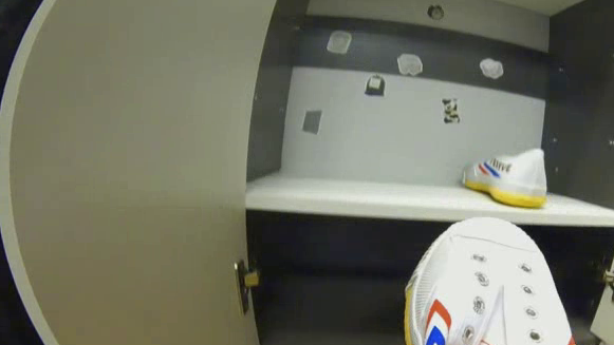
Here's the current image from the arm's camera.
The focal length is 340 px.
pixel (326,78) depth value: 23.3 inches
range offset pixel (555,255) behind pixel (542,192): 4.9 inches
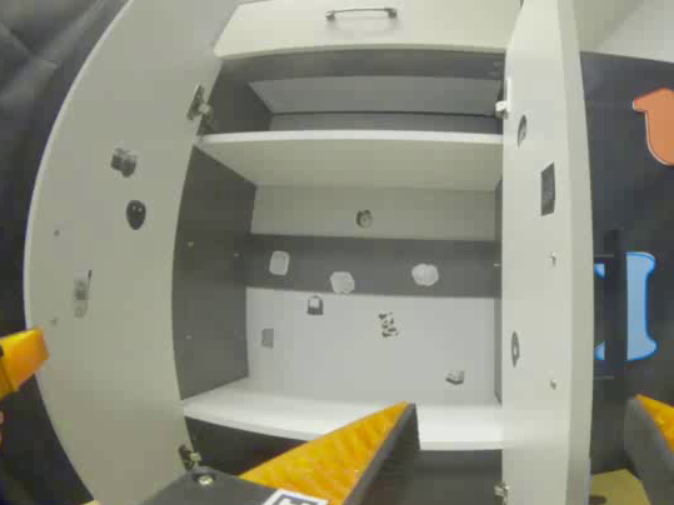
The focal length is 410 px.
pixel (404,378) depth value: 28.8 inches
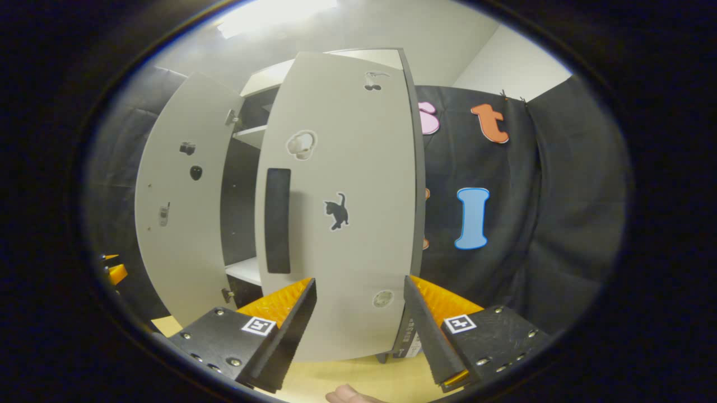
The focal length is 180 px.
pixel (441,314) depth value: 3.2 inches
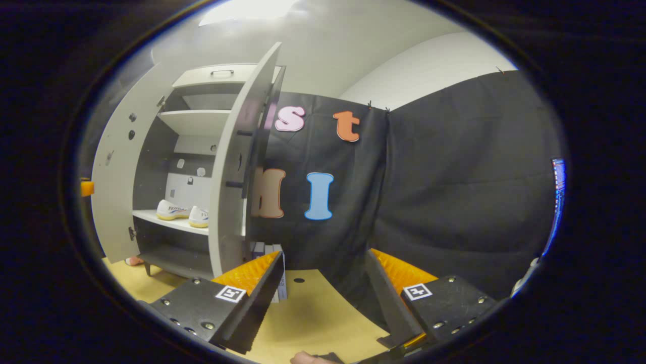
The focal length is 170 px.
pixel (324,163) depth value: 39.6 inches
